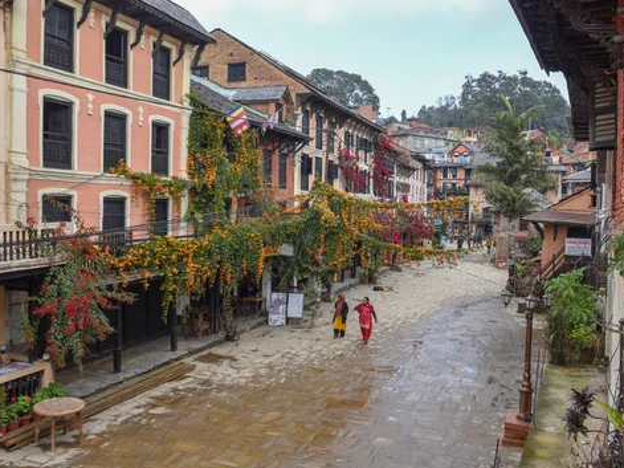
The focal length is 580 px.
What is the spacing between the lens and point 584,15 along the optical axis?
7483 millimetres

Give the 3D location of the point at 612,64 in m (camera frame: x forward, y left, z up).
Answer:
(7.60, -3.93, 2.22)

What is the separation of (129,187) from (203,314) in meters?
5.72

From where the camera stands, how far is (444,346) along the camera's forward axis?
2186cm

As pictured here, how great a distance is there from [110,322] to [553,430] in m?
13.6

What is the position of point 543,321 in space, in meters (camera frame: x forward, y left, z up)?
(27.87, -11.04, -4.16)

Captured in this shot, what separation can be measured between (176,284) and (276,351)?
4.45 m

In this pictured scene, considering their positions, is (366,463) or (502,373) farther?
(502,373)

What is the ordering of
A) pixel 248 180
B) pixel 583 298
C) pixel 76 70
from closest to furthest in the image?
pixel 583 298, pixel 76 70, pixel 248 180

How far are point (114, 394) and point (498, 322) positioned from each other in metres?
18.0

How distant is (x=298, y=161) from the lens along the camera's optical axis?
3307 centimetres

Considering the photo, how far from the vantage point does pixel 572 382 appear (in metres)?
15.7

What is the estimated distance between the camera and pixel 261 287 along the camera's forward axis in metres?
28.4

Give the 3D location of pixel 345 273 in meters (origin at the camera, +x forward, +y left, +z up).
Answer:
(38.62, -2.20, -2.64)

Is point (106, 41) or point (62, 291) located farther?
point (106, 41)

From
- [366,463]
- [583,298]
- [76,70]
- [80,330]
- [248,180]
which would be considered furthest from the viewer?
[248,180]

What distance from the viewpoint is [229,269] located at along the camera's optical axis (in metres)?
20.5

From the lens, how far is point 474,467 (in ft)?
38.0

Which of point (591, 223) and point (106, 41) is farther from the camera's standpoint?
point (591, 223)

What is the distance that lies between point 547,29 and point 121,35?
15.2 m

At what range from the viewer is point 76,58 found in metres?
17.3

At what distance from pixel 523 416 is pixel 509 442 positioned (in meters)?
0.60

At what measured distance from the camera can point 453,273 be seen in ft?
148
